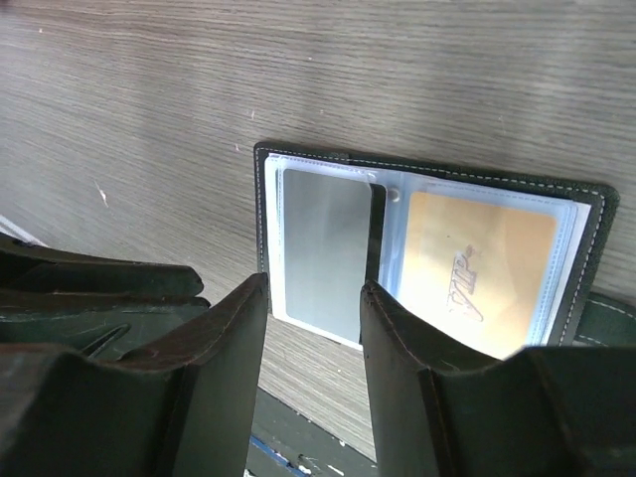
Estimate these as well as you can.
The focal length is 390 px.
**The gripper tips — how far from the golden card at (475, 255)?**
67mm

